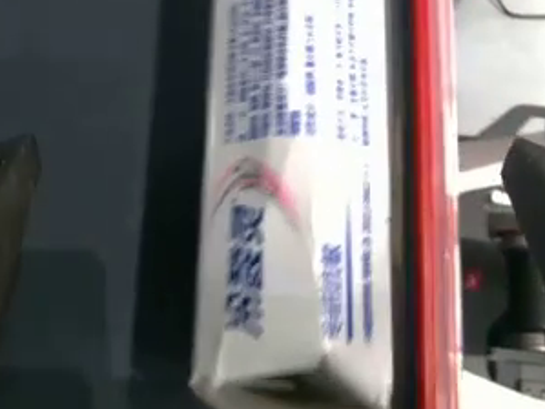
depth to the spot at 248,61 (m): 0.126
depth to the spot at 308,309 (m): 0.112
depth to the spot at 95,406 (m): 0.167
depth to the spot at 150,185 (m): 0.182
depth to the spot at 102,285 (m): 0.175
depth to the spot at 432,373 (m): 0.177
